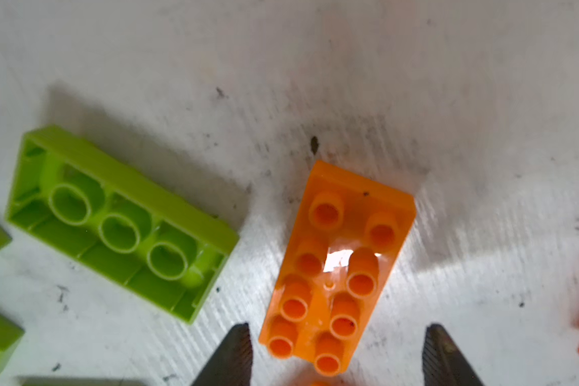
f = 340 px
Operator: Please work out how wide the lime-green brick at (x=85, y=203) is. Answer in centimeters. Answer in JSON.
Robot: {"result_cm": 3.5}
Operator: teleop here, will the studs-up orange brick at (x=355, y=216) fit between the pads at 1 centimetre open? Answer in JSON.
Robot: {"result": false}
Operator: what length is the studs-up orange brick at (x=355, y=216)
Answer in centimeters. Answer in JSON.
Robot: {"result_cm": 6.2}
Operator: Give the 3D distance separating the studs-up orange brick at (x=355, y=216) and the lime-green brick at (x=85, y=203). Answer in centimeters. Answer in JSON.
Robot: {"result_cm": 8.8}
